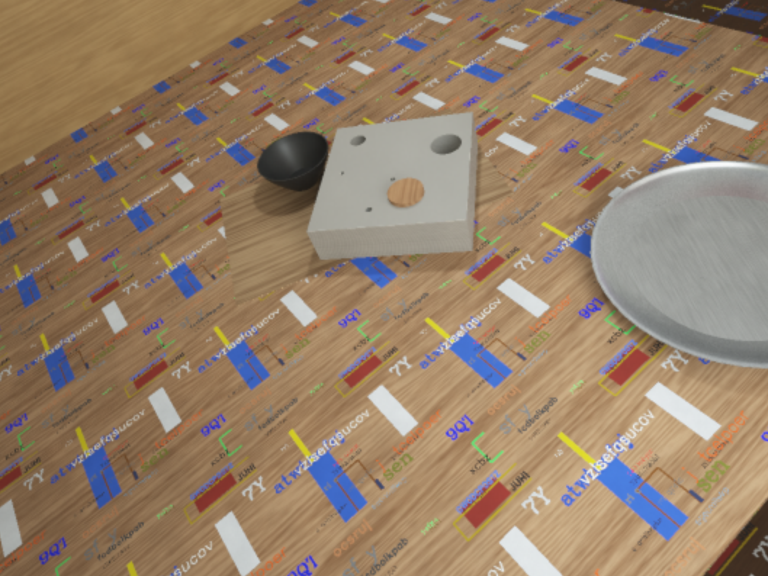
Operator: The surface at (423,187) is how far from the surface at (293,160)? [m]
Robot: about 0.257 m
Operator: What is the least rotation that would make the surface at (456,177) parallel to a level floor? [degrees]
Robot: about 0°
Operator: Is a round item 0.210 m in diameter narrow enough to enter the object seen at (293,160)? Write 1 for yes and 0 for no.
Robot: 0
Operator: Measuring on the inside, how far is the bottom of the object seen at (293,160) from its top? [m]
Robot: about 0.044 m
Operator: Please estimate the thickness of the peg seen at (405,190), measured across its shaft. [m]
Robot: about 0.045 m
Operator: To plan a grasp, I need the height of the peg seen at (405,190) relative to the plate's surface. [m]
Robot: about 0.006 m
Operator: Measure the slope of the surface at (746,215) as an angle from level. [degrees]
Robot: about 0°
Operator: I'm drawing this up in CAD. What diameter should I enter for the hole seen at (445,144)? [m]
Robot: about 0.040 m
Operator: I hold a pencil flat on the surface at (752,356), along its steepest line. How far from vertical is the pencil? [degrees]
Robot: about 67°
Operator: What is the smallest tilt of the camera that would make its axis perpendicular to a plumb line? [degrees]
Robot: about 49°
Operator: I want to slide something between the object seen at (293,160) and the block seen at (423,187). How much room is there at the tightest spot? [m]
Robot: about 0.006 m
